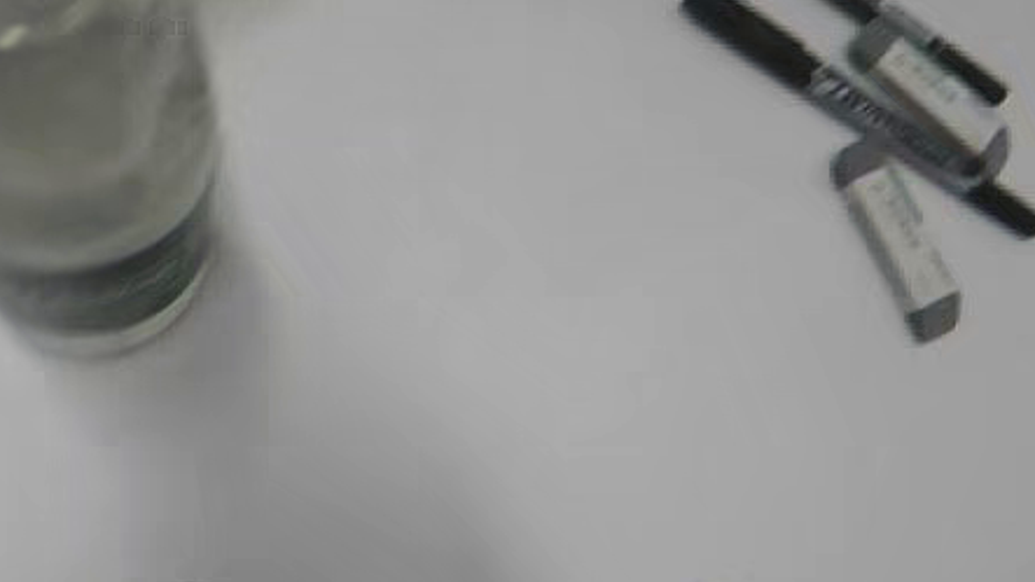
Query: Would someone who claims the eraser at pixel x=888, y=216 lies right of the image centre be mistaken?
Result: no
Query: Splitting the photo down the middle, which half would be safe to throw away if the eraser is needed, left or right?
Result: left
